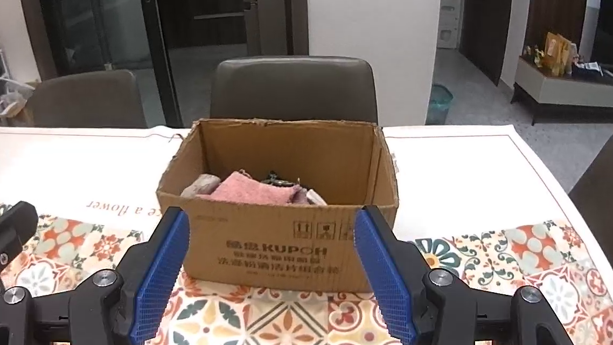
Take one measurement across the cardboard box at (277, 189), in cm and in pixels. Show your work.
True size ~ 20.0 cm
Opposite edges: (274, 287), (280, 121)
Size in pixels = sqrt((280 - 274)**2 + (287 - 121)**2) = 166 px
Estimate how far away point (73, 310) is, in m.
0.07
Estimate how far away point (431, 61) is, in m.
1.39
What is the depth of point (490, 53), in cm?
252.9
